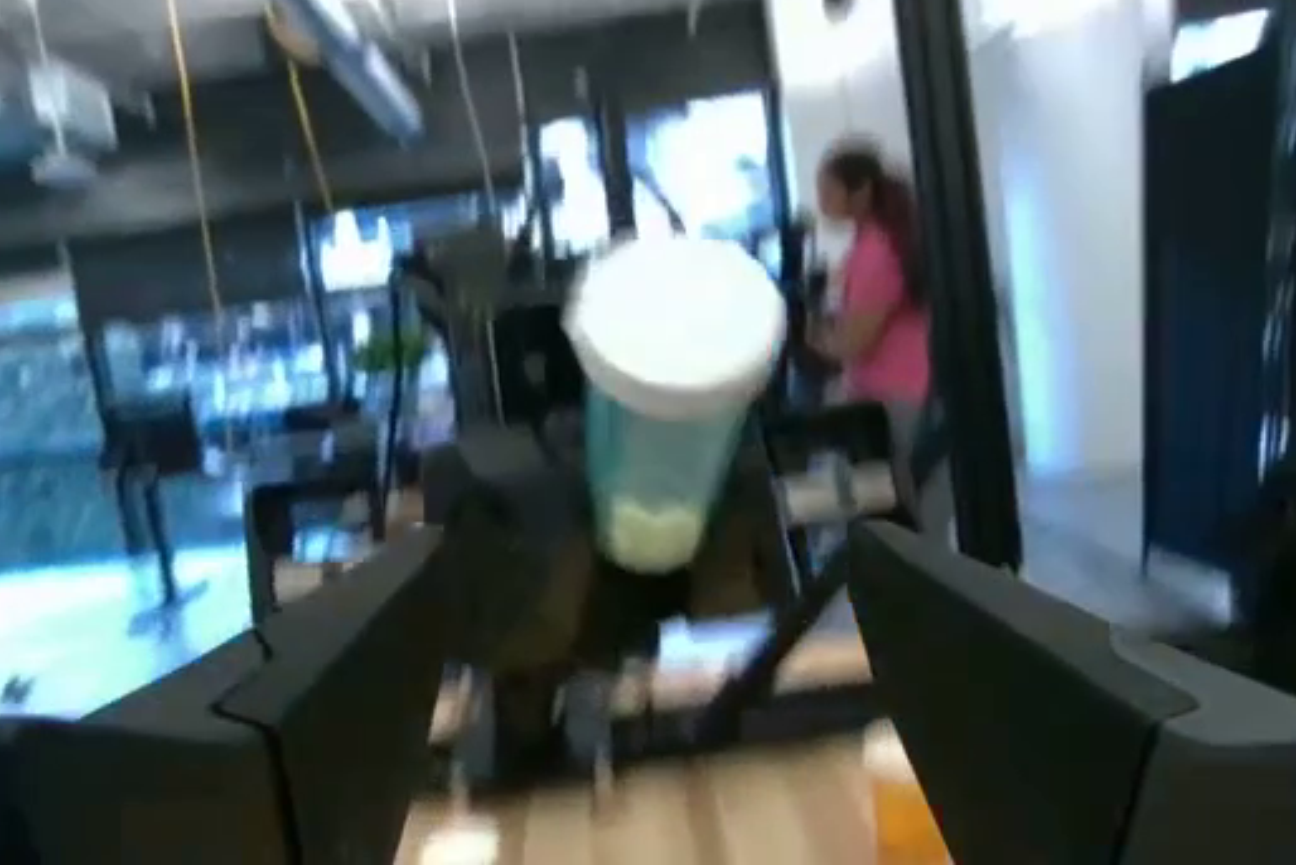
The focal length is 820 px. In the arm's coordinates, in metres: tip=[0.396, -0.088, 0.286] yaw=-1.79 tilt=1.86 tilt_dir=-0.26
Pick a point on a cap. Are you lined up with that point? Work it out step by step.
Cap: pixel (679, 326)
Spot straight below the gripper: (648, 560)
Offset right in the image ≈ 0.006 m
Offset up in the image ≈ -0.012 m (measured in the arm's xy plane; from this camera angle, the point appears above the landing spot)
Image right, in the arm's axes = (cos(yaw), sin(yaw)) = (cos(-1.79), sin(-1.79)) = (-0.217, -0.976)
Image up, in the arm's axes = (-sin(yaw), cos(yaw)) = (0.976, -0.217)
Move = offset right × image right + offset up × image up = 0.006 × (-0.217, -0.976) + (-0.012) × (0.976, -0.217) = (-0.013, -0.003) m
Goal = tip + move = (0.396, -0.088) + (-0.013, -0.003) = (0.383, -0.091) m
Distance to move = √((-0.013)² + (-0.003)²) = 0.013 m
Lined up (within 0.02 m)? 0.013 < 0.02, so yes
